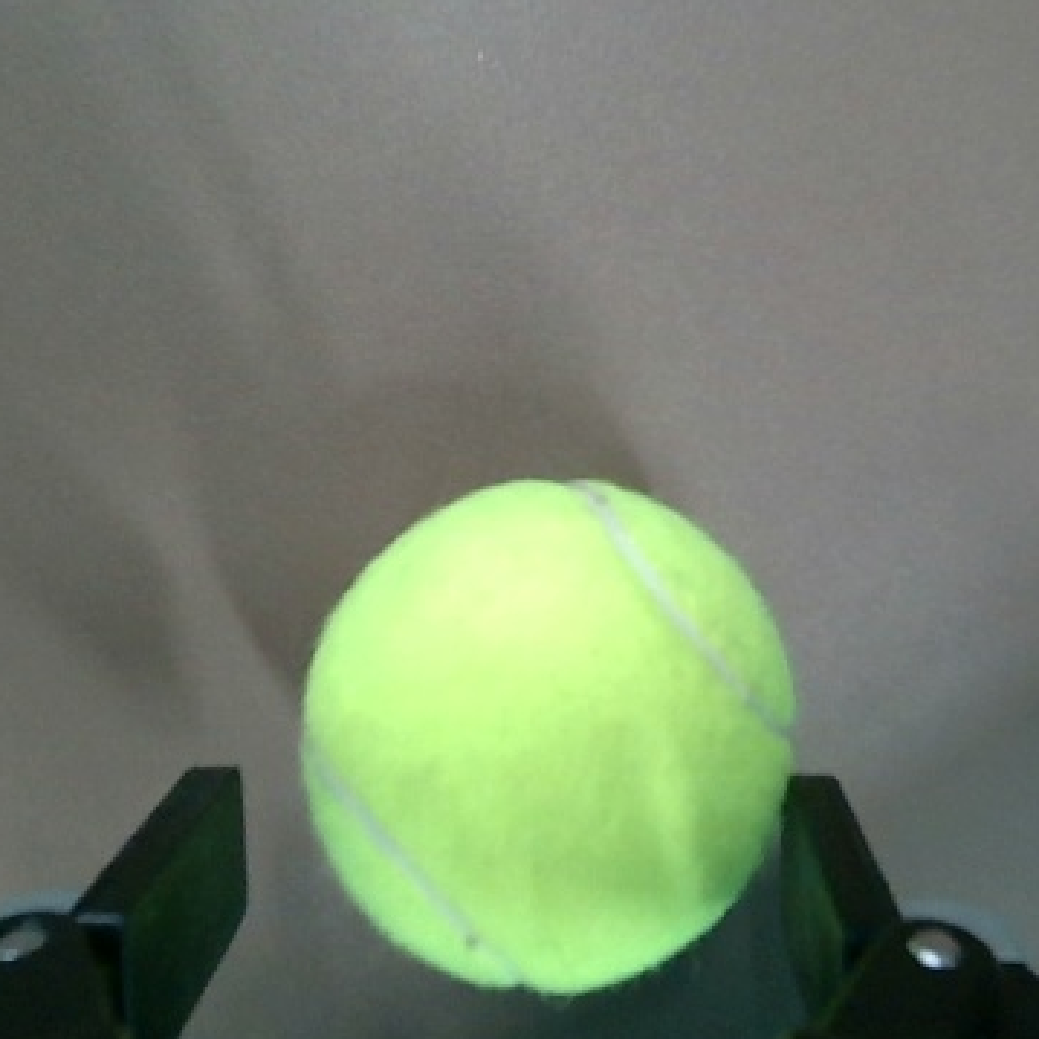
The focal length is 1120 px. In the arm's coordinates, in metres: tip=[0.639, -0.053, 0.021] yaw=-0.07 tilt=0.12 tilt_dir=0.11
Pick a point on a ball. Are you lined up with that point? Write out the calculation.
Ball: pixel (545, 771)
Going straight down, the gripper lands at: (521, 817)
Offset right in the image ≈ 0.000 m
Offset up in the image ≈ 0.022 m
Image right, in the arm's axes = (cos(yaw), sin(yaw)) = (cos(-0.07), sin(-0.07)) = (0.998, -0.070)
Image up, in the arm's axes = (-sin(yaw), cos(yaw)) = (0.070, 0.998)
Move = offset right * image right + offset up * image up = 0.000 * (0.998, -0.070) + 0.022 * (0.070, 0.998) = (0.002, 0.022) m
Target = tip + move = (0.639, -0.053) + (0.002, 0.022) = (0.641, -0.031) m
Length of the move = sqrt(0.002^2 + 0.022^2) = 0.022 m
Lined up (within 0.02 m)? 0.022 >= 0.02, so no
